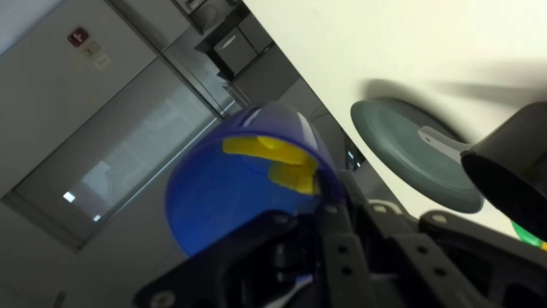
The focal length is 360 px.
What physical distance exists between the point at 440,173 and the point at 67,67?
2.523m

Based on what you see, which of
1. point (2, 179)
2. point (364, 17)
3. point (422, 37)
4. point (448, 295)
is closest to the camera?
point (448, 295)

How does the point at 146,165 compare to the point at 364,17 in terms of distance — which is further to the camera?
the point at 146,165

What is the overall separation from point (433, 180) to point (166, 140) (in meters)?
2.379

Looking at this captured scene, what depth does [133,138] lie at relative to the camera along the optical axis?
2.649 m

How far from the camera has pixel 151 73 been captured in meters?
2.601

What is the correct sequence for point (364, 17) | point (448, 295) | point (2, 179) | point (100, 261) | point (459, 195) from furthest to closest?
1. point (100, 261)
2. point (2, 179)
3. point (459, 195)
4. point (364, 17)
5. point (448, 295)

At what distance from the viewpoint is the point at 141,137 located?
2670mm

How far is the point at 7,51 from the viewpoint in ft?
7.385

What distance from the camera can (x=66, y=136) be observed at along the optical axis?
246.0cm

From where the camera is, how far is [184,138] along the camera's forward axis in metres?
2.787

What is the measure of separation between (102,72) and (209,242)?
2.660m

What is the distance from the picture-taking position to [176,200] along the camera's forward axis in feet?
0.507

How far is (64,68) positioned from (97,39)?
290 mm

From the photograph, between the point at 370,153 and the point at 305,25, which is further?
the point at 370,153

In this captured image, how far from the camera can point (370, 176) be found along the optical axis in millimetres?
1739

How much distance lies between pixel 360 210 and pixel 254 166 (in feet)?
0.262

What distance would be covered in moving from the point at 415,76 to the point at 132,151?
253.1cm

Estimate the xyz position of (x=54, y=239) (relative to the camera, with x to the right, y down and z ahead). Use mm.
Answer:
(-1550, 603, 2529)

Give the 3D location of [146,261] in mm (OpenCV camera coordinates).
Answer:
(-999, 844, 2832)

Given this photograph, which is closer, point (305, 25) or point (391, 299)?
point (391, 299)

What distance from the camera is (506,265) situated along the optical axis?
0.103m

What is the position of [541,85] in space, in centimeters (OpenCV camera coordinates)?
(23.5, -6.1, 32.1)
